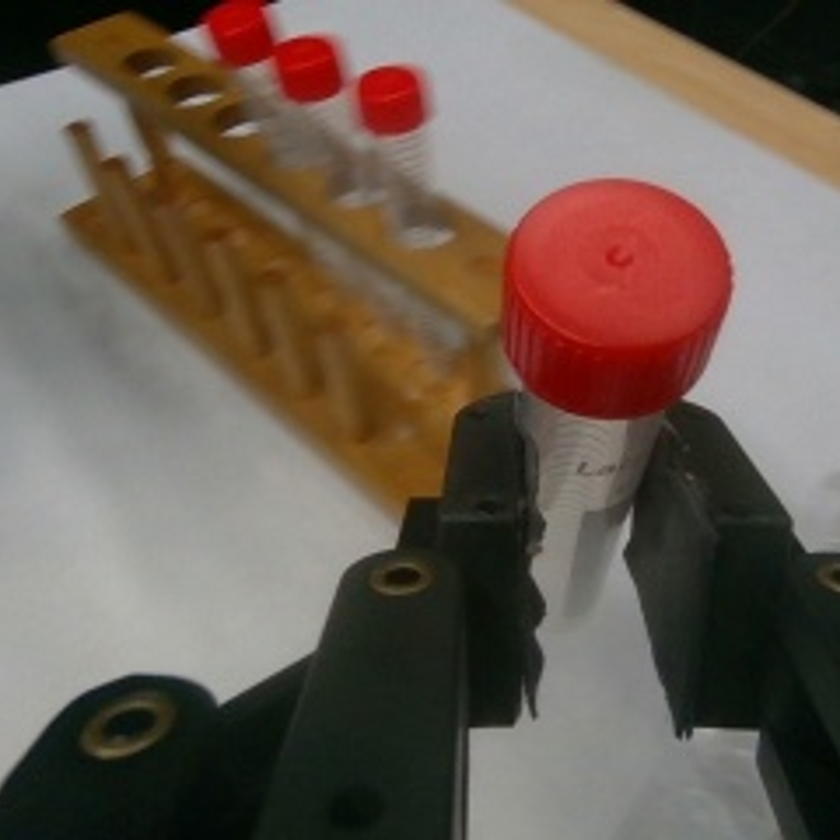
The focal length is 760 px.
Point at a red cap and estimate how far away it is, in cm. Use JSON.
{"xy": [617, 288], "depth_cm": 5.5}
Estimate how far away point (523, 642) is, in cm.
7.7
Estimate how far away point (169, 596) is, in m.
0.251
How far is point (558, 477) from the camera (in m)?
0.081
